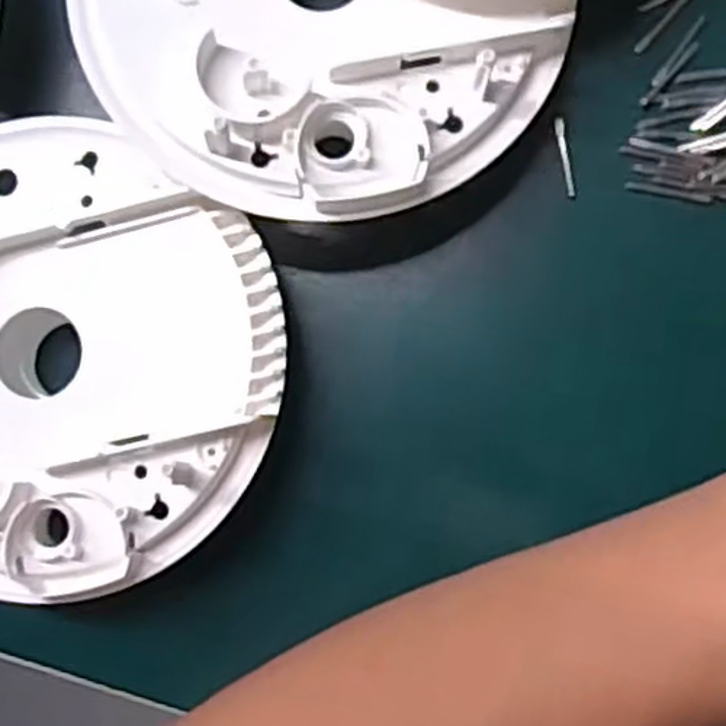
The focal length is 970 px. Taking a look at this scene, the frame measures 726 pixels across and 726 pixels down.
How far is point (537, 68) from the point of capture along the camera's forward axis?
0.24 meters

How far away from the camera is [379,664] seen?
21.1cm

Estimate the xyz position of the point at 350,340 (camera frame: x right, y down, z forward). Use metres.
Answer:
(-0.004, -0.006, 0.272)

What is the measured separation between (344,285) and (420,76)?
6.1 centimetres

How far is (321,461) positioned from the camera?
270 millimetres

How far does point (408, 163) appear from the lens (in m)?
0.23

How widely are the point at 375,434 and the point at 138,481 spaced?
67mm

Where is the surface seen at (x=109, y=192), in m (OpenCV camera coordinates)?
(-0.067, -0.045, 0.252)

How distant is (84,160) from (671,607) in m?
0.18

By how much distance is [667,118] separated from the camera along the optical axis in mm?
263

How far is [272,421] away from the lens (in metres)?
0.25

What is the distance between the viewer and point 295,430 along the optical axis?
27.2 cm

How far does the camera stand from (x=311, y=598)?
26.3 centimetres

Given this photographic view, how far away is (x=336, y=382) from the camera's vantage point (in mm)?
272

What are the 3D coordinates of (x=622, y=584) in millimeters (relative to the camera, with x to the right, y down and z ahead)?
(53, 46, 202)
